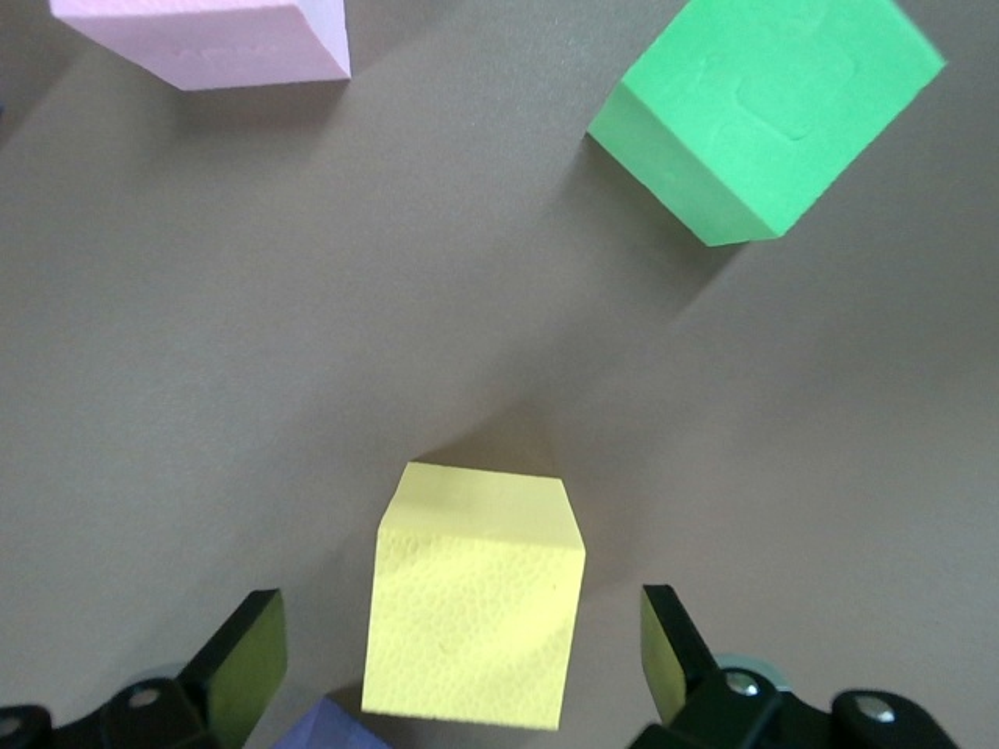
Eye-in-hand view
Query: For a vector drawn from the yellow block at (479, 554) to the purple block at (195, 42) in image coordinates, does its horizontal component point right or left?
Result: left
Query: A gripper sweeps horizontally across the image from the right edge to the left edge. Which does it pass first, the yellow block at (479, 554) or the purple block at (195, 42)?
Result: the yellow block
